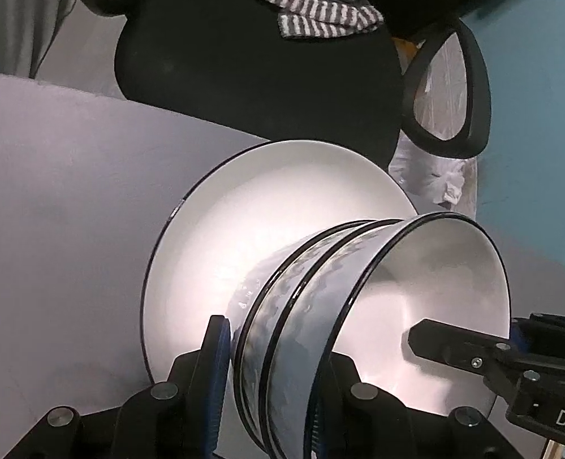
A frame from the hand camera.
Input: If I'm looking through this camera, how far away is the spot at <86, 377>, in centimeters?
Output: That's 15.9 centimeters.
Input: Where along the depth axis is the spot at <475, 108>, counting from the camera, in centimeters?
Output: It's about 41.5 centimeters away.
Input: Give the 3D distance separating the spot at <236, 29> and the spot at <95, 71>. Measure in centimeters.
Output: Straight line: 57.7 centimeters.
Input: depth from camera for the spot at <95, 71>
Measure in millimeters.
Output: That's 790 millimeters.
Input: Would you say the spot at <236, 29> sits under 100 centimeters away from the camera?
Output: Yes
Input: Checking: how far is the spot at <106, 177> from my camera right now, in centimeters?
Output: 17.5 centimeters or so.
